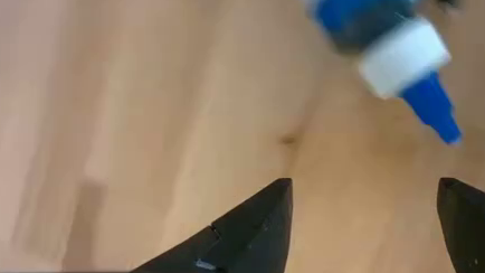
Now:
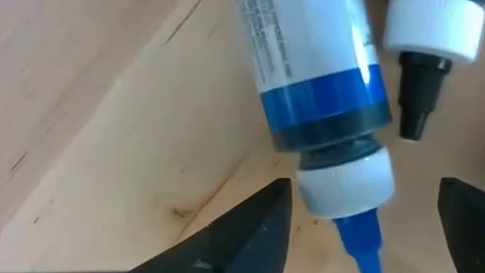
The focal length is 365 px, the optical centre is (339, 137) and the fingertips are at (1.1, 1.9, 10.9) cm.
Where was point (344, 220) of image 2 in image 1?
[410, 93]
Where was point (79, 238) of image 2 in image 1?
[223, 179]
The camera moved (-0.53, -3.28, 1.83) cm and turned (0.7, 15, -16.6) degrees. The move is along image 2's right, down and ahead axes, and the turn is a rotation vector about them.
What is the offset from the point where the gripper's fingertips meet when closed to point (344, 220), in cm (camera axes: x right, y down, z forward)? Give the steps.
Match in image 1: (410, 93)
Lens distortion: small
With the camera's turn undone = (410, 93) rotated by (-0.7, -15, 16.6) degrees = (324, 106)
Disparity in y = 106 − 220 = -114 px
Pixels from centre = 106 − 137 = -31 px
Depth = (focal length × move down − pixels from centre × move ahead) ÷ disparity = (365 × (-3.28) − (-31) × 1.83) ÷ (-114) = (-1197.2 − (-56.73)) ÷ (-114) = -1140.47 ÷ (-114) = 10.0 cm
Right of the camera = (x − centre x) × depth ÷ focal length = (344 − 339) × 10.0 ÷ 365 = 0.1 cm
Down from the camera = (y − centre y) × depth ÷ focal length = (220 − 137) × 10.0 ÷ 365 = 2.3 cm
From the fingertips = (right, down, depth) − fingertips = (0.1, 2.3, 10.0) − (1.1, 1.9, 10.9) = (-1.0, 0.4, -0.9) cm
Between the fingers? yes
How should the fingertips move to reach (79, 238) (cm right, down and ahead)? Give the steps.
Match in image 1: (223, 179)
Lens distortion: small
With the camera's turn undone = (223, 179) rotated by (-0.7, -15, 16.6) degrees = (97, 135)
Disparity in y = 135 − 238 = -103 px
Pixels from centre = 135 − 137 = -2 px
Depth = (focal length × move down − pixels from centre × move ahead) ÷ disparity = (365 × (-3.28) − (-2) × 1.83) ÷ (-103) = (-1197.2 − (-3.66)) ÷ (-103) = -1193.54 ÷ (-103) = 11.6 cm
Right of the camera = (x − centre x) × depth ÷ focal length = (79 − 339) × 11.6 ÷ 365 = -8.3 cm
Down from the camera = (y − centre y) × depth ÷ focal length = (238 − 137) × 11.6 ÷ 365 = 3.2 cm
From the fingertips = (right, down, depth) − fingertips = (-8.3, 3.2, 11.6) − (1.1, 1.9, 10.9) = (-9.4, 1.3, 0.7) cm
Between the fingers? no
